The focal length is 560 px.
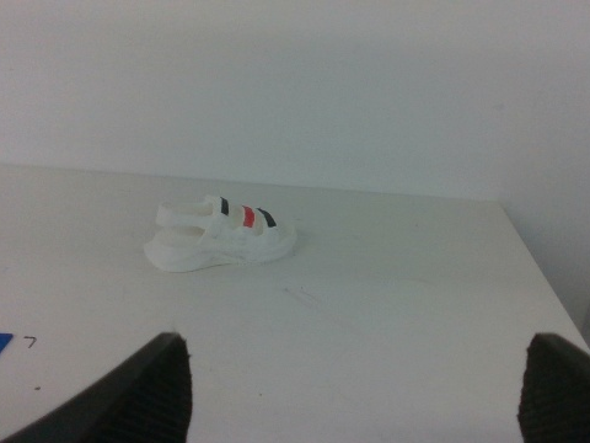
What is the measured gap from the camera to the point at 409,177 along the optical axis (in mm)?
652

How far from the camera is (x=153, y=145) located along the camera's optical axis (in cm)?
64.5

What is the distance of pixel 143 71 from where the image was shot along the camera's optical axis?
605 mm

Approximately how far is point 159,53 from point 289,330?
0.345 meters

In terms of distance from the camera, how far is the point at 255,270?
1.612 ft

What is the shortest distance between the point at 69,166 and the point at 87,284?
0.249m

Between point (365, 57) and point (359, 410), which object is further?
point (365, 57)

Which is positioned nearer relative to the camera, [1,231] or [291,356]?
[291,356]

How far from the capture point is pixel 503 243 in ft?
1.855

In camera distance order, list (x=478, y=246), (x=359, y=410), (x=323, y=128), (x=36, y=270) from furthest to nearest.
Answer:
(x=323, y=128) > (x=478, y=246) > (x=36, y=270) > (x=359, y=410)

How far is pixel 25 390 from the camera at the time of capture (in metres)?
0.351

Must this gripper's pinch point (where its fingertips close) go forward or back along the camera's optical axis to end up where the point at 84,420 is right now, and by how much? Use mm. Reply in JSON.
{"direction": "back", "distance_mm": 36}

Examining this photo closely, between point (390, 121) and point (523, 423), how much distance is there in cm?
53.1

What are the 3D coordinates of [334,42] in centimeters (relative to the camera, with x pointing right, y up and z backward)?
(4.2, 18.9, -58.7)

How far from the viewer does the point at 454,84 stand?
0.599 meters

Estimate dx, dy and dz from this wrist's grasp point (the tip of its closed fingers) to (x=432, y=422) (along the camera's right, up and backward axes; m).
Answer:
(0.070, -0.092, -0.220)

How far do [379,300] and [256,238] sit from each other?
122mm

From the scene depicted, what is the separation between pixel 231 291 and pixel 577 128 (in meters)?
0.433

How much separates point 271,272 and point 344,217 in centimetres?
14.4

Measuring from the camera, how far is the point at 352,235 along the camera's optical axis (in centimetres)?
56.3

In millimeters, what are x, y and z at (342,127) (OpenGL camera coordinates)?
(54, 107, -629)

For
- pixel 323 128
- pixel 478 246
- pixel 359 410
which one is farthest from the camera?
pixel 323 128

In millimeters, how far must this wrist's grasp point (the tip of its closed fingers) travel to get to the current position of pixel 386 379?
267

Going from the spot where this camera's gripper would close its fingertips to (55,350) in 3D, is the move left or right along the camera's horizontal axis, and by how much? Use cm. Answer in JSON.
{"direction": "left", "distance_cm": 17.3}

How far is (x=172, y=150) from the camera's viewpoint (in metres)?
0.647

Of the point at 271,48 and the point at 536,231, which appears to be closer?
the point at 271,48

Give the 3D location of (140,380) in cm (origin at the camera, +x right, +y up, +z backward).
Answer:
(-2.5, -2.6, -9.4)
